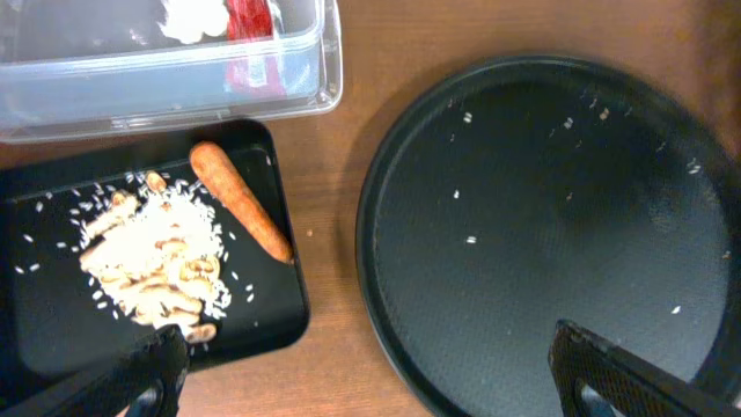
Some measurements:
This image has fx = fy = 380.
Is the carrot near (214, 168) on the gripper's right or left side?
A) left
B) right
A
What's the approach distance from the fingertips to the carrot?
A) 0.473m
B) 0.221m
B
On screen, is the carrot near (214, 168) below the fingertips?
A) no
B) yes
A
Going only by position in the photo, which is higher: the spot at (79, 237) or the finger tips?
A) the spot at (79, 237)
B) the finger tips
A
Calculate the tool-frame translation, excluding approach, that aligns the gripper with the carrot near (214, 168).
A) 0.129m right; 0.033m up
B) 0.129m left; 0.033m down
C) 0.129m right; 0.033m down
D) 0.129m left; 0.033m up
B
